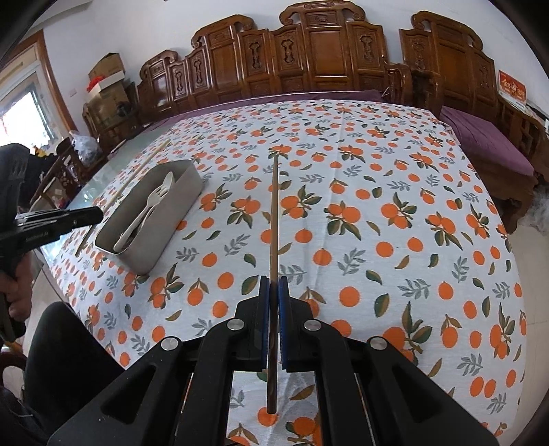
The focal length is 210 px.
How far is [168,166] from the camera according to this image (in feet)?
1.198

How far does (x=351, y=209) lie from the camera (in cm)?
26.1

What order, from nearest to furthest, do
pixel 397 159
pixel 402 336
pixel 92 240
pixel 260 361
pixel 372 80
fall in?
pixel 260 361
pixel 402 336
pixel 397 159
pixel 92 240
pixel 372 80

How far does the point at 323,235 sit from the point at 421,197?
165mm

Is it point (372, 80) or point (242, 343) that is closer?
point (242, 343)

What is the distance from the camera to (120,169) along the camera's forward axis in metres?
0.608

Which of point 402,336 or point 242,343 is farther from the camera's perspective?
point 402,336

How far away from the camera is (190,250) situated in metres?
0.272

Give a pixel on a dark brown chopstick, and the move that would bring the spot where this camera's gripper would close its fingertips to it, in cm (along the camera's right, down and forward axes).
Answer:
(274, 213), offset (0.0, -5.1, 4.0)

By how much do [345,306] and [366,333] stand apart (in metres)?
0.035

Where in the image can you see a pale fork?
(159, 193)

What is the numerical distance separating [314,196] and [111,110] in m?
2.173

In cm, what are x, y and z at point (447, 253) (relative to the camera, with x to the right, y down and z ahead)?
(20.8, 2.5, 18.7)

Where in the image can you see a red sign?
[512, 89]

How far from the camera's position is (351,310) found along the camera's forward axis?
18.1 centimetres

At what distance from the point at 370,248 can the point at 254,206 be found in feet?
0.548

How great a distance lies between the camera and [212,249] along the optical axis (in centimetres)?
26.5

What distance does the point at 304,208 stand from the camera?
10.97 inches

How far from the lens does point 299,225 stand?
0.857 feet

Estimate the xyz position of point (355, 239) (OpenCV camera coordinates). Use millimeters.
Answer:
(94, 10, 231)
